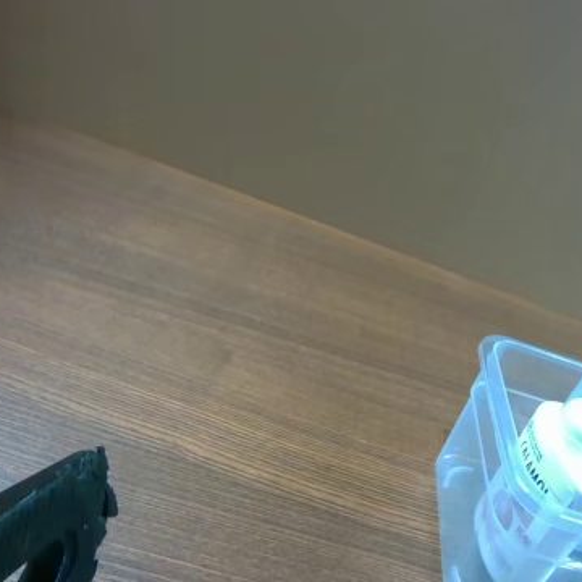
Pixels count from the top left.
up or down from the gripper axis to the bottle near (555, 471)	down
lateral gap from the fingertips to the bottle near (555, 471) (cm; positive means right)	+8.8
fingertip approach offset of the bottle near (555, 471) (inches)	4.3
